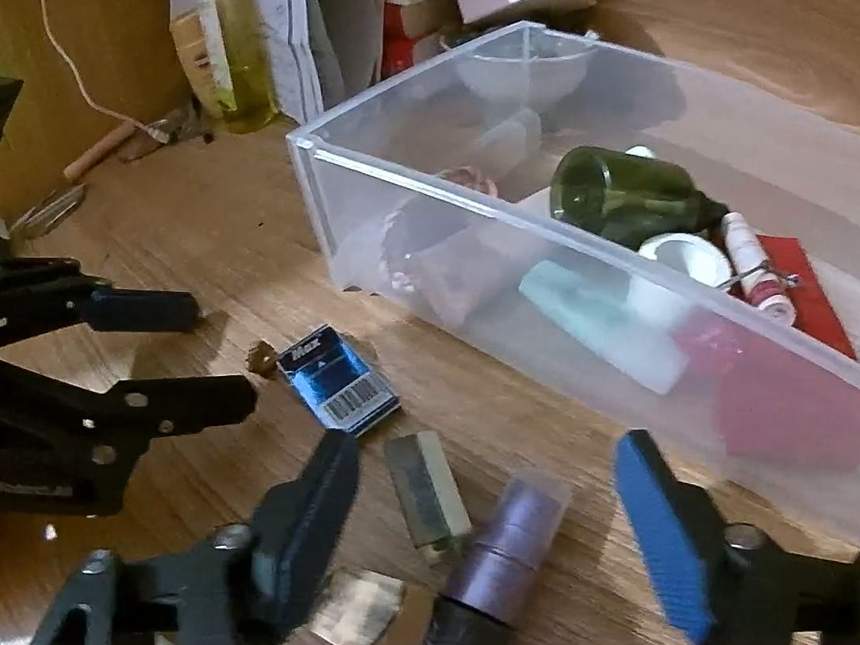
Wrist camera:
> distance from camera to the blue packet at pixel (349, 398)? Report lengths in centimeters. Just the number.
16.8
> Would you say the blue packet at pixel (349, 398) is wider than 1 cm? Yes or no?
Yes
